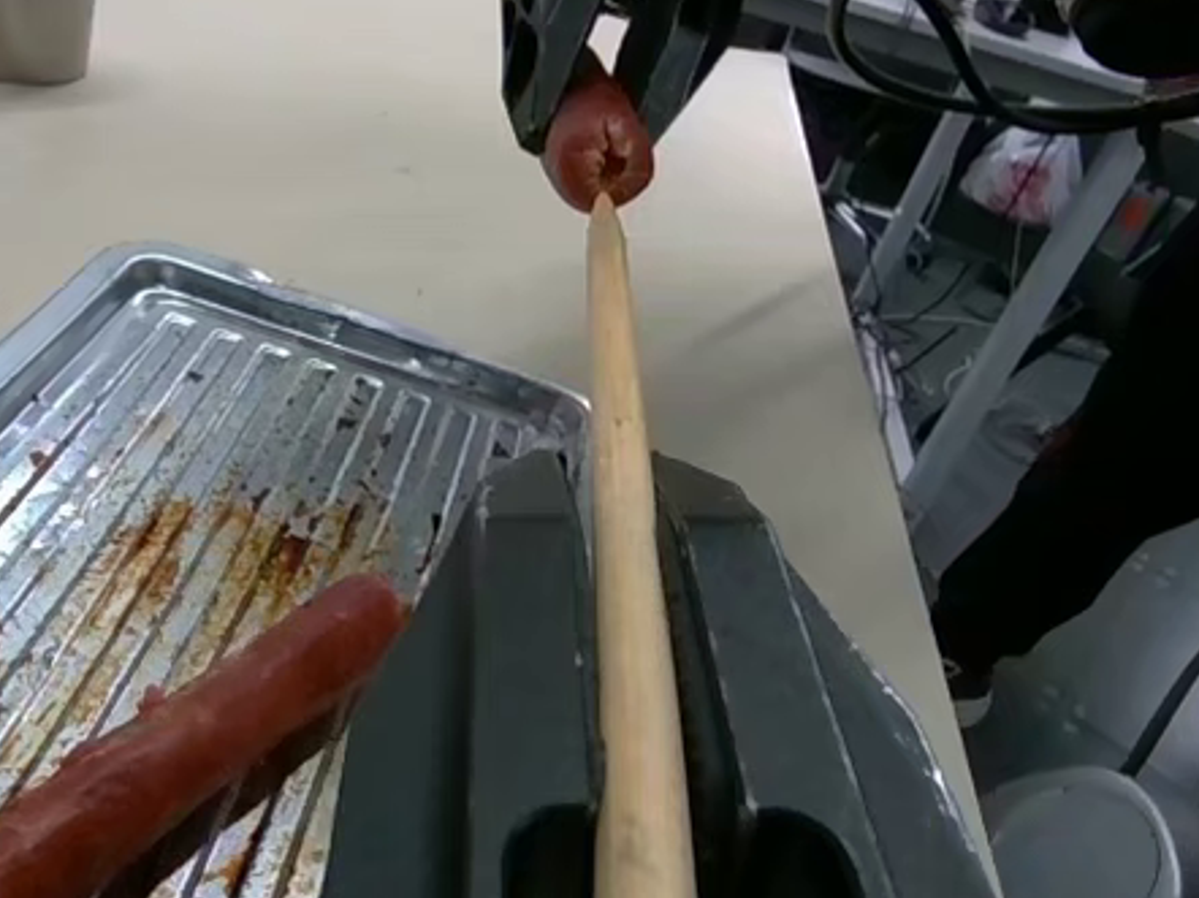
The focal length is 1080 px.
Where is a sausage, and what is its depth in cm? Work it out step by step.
Location: (123, 788)
Edges: (96, 739), (167, 829)
Size in the image = sqrt((167 - 96)^2 + (829 - 739)^2) = 115 px
Actual size ≈ 1.7 cm
Depth = focal length * actual size / size in the image = 1080 * 1.7 / 115 = 16.0 cm
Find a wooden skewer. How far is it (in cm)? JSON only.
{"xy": [655, 869], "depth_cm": 5.7}
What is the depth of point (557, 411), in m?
0.290
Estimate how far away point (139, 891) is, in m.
0.159
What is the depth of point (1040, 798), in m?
0.373
